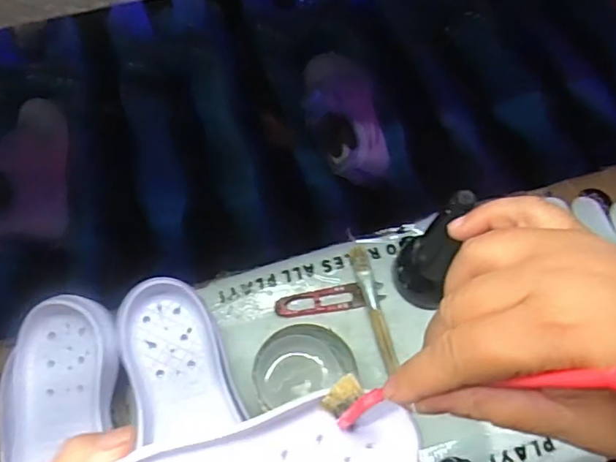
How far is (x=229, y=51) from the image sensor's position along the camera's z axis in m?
0.766

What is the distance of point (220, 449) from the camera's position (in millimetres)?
259

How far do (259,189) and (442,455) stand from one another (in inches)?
13.84

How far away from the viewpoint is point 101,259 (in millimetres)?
566

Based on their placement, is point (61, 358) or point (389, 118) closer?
point (61, 358)

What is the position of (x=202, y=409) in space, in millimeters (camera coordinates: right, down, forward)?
(-83, 139, 411)

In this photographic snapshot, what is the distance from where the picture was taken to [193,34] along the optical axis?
79.0 centimetres

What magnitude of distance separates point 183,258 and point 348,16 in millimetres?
473

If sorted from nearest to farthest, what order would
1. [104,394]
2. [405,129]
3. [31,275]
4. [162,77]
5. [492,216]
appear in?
[492,216] < [104,394] < [31,275] < [405,129] < [162,77]

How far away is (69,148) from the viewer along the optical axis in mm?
638

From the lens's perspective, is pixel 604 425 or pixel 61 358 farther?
pixel 61 358

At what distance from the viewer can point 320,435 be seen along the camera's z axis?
0.287 m

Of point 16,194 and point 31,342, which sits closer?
point 31,342

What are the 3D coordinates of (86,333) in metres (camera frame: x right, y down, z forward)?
(-0.178, 0.083, 0.422)

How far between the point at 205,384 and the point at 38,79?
520mm

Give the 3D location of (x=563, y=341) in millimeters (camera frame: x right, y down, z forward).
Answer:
(83, 36, 171)

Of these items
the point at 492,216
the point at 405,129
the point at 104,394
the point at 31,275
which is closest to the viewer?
the point at 492,216

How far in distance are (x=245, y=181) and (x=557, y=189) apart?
355 millimetres

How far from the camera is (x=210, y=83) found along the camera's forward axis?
2.399 ft

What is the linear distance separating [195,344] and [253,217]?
21.4 cm

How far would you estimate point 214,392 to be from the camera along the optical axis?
416 mm

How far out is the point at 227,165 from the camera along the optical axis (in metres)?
0.659

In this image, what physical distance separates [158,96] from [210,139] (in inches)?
4.25
